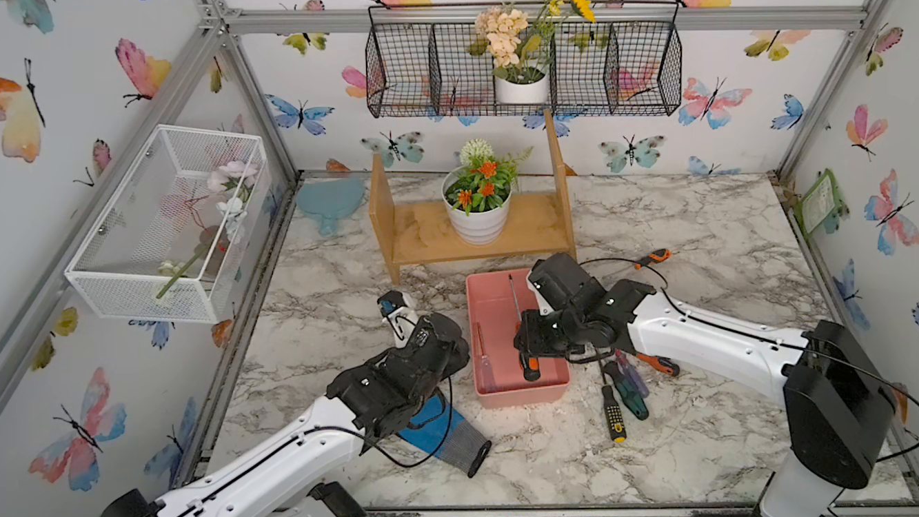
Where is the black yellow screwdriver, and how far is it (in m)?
(617, 421), 0.847 m
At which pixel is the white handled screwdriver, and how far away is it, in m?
(486, 380), 0.906 m
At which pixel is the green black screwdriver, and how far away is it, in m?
(628, 395), 0.870 m
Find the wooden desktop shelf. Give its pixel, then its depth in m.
(538, 224), 1.049 m
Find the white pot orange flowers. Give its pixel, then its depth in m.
(477, 193), 0.901 m
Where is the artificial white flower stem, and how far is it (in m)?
(232, 176), 0.769 m
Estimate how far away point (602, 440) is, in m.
0.852
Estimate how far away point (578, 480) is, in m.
0.815
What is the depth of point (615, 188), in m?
1.213
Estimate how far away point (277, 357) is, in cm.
94.6
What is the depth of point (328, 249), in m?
1.099
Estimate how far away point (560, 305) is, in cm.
68.8
